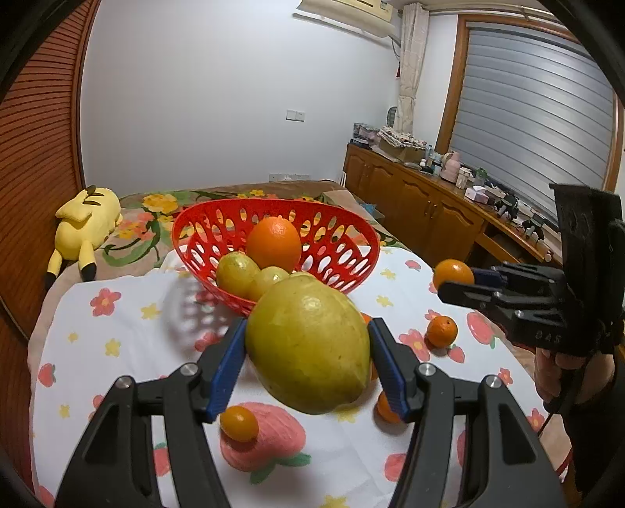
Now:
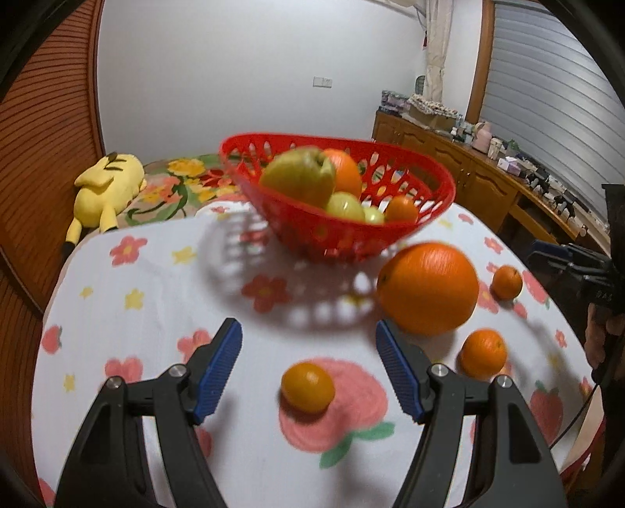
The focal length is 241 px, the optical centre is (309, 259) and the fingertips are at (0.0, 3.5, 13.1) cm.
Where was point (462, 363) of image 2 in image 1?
[378, 411]
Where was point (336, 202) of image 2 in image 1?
[266, 276]
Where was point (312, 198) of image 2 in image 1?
[240, 283]
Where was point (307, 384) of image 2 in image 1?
[236, 422]
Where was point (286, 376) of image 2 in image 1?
[222, 416]
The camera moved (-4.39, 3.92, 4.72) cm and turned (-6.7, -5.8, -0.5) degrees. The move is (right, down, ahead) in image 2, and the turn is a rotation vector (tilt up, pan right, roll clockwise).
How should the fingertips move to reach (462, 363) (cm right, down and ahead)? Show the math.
In image 1: (378, 411)
Lens distortion: too large to triangulate
Depth by eye: about 16.5 cm
Right of the camera: about 13.4 cm
Down from the camera: about 9.1 cm
Offset = (right, down, depth) - fingertips = (13.4, 9.1, 16.5) - (0.0, 3.5, 13.1) = (13.4, 5.6, 3.4) cm
Between the fingers? no
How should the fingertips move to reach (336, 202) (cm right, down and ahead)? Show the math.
In image 1: (266, 276)
Lens distortion: small
With the camera's turn undone = (266, 276) rotated by (6.7, 5.8, 0.5) degrees = (291, 247)
Shift in x = 291 - 336 = -45 px
Pixels from centre = 291 - 309 = -18 px
Depth = (focal length * move right - pixels from centre * move ahead) / shift = (241 * (-4.39) - (-18) * 4.72) / (-45) = (-1057.99 - (-84.96)) / (-45) = -973.03 / (-45) = 21.6 cm
Right of the camera: about 2.4 cm
Down from the camera: about -5.3 cm
Offset = (right, down, depth) - fingertips = (2.4, -5.3, 21.6) - (0.0, 3.5, 13.1) = (2.4, -8.8, 8.5) cm
Between the fingers? no
